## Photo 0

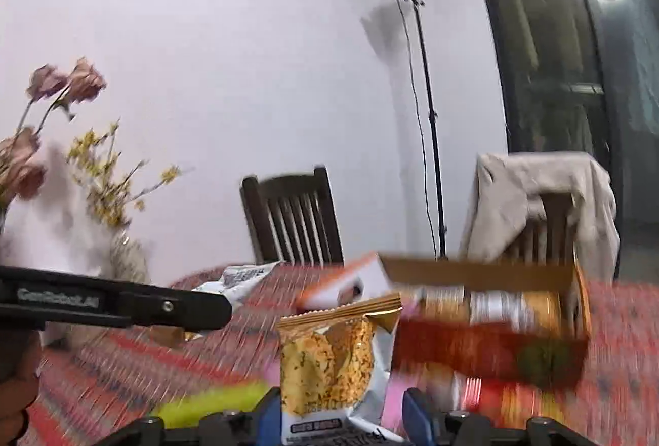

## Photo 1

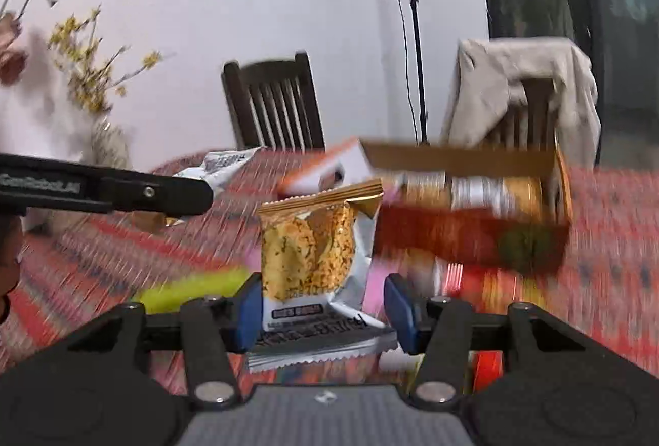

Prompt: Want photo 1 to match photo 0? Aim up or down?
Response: Up

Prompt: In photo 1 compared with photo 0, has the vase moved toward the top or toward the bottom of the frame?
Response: Toward the top

